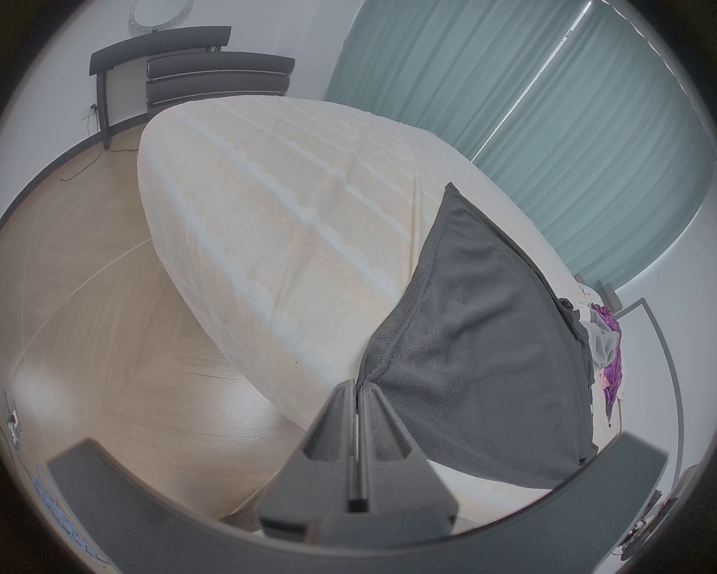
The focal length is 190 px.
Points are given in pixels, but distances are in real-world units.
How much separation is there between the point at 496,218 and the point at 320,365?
555mm

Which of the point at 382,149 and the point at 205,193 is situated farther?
the point at 382,149

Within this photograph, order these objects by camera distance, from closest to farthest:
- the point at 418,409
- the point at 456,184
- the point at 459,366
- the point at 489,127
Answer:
the point at 418,409
the point at 459,366
the point at 456,184
the point at 489,127

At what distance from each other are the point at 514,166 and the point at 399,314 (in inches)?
66.78

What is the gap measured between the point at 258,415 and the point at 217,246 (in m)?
0.440

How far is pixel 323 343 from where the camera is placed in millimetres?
116

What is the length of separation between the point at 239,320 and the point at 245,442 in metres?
0.426

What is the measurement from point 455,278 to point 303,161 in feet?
0.701

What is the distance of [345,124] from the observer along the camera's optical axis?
0.351 m

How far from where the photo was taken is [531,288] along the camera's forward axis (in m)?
0.258

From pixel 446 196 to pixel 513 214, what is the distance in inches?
23.57

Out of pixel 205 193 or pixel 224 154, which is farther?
pixel 224 154

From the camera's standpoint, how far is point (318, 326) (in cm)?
11.9

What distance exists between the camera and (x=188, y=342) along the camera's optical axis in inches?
15.22

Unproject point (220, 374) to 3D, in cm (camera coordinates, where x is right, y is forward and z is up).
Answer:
(-33.6, 38.5, -21.4)

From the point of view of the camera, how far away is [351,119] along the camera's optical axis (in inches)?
15.60

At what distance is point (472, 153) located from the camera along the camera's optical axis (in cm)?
116.8

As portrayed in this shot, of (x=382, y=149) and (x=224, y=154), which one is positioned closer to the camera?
(x=224, y=154)

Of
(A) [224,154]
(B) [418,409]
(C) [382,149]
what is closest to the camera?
(B) [418,409]

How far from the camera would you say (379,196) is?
8.62 inches

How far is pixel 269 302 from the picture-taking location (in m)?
0.118

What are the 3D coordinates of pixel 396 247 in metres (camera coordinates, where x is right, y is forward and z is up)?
(0.036, 0.180, 0.037)

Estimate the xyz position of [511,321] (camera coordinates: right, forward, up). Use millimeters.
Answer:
(179, 188, -41)
